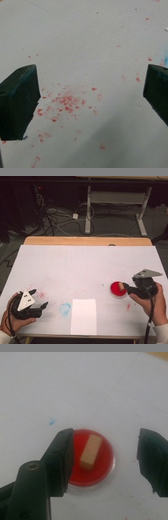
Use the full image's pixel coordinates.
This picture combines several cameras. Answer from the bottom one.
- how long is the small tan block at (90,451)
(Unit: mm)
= 40
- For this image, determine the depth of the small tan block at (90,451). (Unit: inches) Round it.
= 7
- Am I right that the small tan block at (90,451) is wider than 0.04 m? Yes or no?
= no
